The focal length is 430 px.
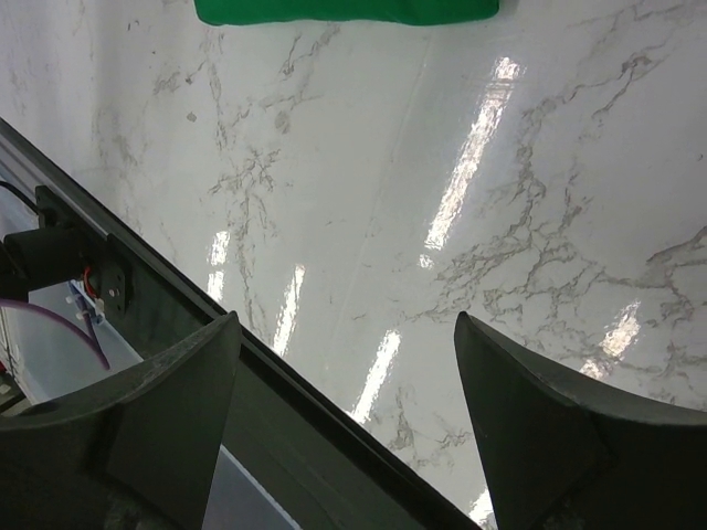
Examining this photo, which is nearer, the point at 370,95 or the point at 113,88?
the point at 370,95

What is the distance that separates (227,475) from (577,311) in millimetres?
385

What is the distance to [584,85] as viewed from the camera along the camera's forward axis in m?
0.166

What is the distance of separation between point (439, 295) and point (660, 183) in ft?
0.359

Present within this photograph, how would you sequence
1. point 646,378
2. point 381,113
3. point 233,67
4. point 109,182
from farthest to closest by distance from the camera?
point 109,182
point 233,67
point 381,113
point 646,378

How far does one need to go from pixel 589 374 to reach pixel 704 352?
0.044 m

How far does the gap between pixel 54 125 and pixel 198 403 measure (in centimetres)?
48.2

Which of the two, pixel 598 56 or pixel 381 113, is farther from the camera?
pixel 381 113

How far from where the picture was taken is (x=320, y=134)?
0.248 meters

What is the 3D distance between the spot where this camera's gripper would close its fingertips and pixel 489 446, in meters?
0.059

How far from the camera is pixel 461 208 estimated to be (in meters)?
0.210

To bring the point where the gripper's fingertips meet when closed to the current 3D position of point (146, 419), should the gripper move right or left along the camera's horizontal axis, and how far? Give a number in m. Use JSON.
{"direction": "left", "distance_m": 0.038}

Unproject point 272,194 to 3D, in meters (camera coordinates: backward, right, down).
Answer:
(-0.286, -0.052, -0.047)

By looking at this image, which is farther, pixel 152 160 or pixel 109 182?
pixel 109 182

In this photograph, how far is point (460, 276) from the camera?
0.221 meters

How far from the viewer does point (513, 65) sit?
179 millimetres

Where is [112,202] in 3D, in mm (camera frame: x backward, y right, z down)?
(-427, -238, -63)

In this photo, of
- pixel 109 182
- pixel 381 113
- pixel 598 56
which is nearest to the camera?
pixel 598 56

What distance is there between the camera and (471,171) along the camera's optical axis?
0.202 metres

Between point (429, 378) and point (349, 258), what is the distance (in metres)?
0.084

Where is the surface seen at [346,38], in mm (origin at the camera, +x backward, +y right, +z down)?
(-221, -3, -118)

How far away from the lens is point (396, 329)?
25.6cm

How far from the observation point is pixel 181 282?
391 mm

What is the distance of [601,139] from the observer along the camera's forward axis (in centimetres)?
16.8

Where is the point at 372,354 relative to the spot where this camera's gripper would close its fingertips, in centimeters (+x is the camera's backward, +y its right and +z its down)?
(-12.4, 1.5, 3.5)

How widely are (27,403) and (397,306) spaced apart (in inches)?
39.49

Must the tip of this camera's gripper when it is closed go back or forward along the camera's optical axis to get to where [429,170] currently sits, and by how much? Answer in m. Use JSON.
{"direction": "forward", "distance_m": 0.066}
